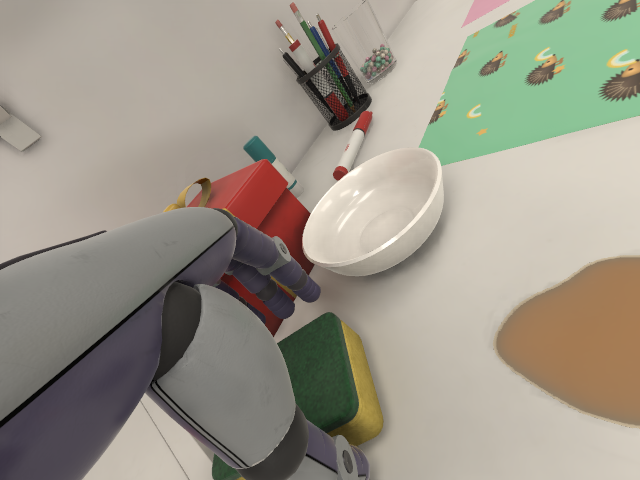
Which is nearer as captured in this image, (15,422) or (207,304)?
(15,422)

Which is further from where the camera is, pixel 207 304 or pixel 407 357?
pixel 407 357

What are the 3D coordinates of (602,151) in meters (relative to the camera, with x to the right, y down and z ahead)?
(0.167, -0.052, 0.182)

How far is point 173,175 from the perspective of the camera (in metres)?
0.402

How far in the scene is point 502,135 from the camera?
9.72 inches

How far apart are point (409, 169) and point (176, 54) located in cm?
36.0

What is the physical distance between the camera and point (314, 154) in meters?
0.511

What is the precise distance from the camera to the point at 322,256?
24.7 cm

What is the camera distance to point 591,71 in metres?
0.231

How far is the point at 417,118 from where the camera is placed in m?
0.361

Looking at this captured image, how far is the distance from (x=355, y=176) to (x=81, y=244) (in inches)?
9.24

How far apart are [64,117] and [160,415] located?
0.325 metres

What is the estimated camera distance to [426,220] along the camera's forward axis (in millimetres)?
190

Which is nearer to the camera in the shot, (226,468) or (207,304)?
(207,304)

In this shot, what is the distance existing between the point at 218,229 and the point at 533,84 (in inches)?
11.69

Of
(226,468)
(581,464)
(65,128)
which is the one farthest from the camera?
(65,128)

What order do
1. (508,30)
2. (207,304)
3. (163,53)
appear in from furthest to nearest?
(163,53)
(508,30)
(207,304)

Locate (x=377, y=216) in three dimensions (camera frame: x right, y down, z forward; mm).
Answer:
(50, -21, 270)

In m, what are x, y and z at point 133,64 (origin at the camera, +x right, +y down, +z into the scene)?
(-0.227, -0.214, 0.376)

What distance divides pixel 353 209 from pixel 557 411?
200 mm

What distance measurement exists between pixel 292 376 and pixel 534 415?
4.50 inches

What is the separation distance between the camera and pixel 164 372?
7.3cm

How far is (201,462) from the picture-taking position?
222 millimetres
